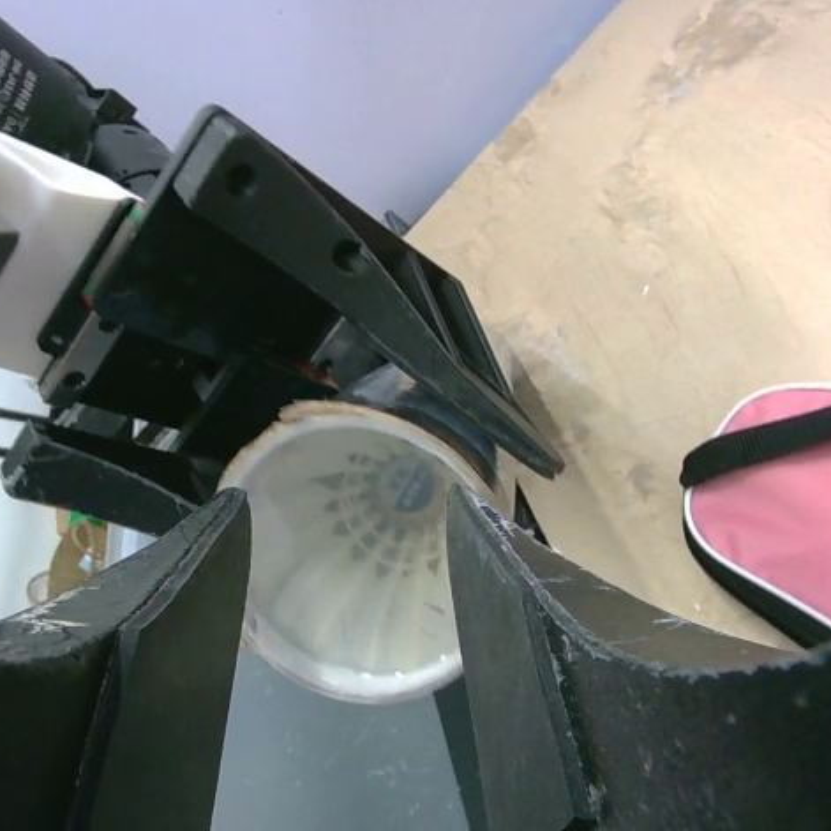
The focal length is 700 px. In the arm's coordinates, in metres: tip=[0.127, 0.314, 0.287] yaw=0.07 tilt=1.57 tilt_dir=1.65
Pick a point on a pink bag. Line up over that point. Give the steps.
Pink bag: pixel (816, 496)
Where the gripper would land: (819, 736)
Offset right in the image: about 0.043 m
Offset up in the image: about 0.088 m
Image right, in the arm's axes = (cos(yaw), sin(yaw)) = (cos(0.07), sin(0.07)) = (0.998, 0.070)
Image up, in the arm's axes = (-sin(yaw), cos(yaw)) = (-0.070, 0.998)
Move = offset right * image right + offset up * image up = 0.043 * (0.998, 0.070) + 0.088 * (-0.070, 0.998) = (0.037, 0.091) m
Goal = tip + move = (0.127, 0.314) + (0.037, 0.091) = (0.164, 0.405) m
Length of the move = sqrt(0.037^2 + 0.091^2) = 0.098 m
Lined up before the move (within 0.02 m)? 0.098 >= 0.02, so no
